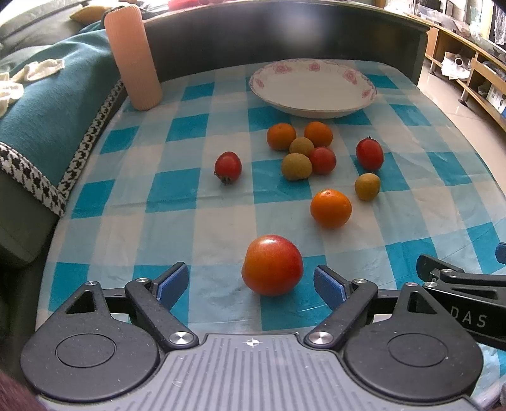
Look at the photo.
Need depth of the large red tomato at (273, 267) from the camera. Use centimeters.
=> 14.8
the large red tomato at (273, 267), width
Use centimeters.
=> 4.1
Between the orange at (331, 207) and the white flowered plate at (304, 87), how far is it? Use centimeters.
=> 24.0
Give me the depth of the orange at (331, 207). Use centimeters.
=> 18.2
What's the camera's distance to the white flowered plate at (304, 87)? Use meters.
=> 0.325
